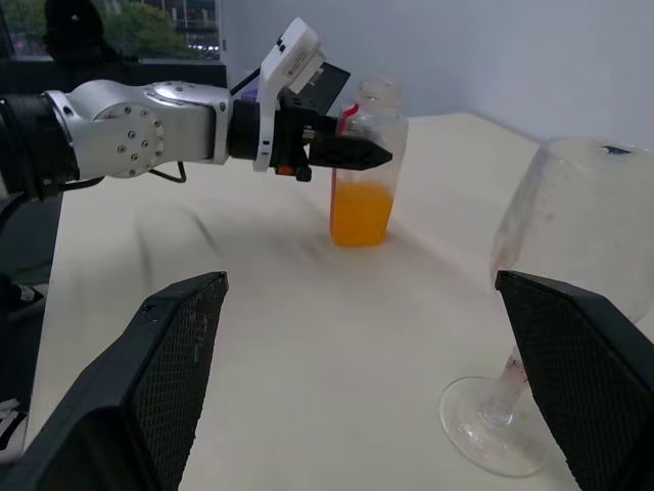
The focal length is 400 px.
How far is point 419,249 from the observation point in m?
0.41

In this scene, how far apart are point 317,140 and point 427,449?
9.36 inches

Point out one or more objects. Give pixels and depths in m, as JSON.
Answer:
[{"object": "drink", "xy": [363, 212], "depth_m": 0.387}]

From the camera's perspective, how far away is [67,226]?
0.39m

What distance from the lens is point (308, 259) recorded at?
1.244 feet

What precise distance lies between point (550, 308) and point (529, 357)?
14 millimetres

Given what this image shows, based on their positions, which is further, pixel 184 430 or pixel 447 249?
pixel 447 249

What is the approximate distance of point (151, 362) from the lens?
2.43 inches

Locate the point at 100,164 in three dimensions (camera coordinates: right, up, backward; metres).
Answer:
(-0.155, 0.059, -0.285)

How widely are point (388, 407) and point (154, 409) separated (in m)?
0.22

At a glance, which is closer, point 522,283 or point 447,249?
point 522,283

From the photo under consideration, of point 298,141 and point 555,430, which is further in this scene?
point 298,141

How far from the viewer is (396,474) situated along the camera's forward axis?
0.22 meters

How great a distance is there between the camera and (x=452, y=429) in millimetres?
246

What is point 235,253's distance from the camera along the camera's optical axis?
376 mm

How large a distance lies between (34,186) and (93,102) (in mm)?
69

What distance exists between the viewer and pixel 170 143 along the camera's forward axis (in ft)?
1.02

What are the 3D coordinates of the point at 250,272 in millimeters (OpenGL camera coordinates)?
(-60, -22, -354)
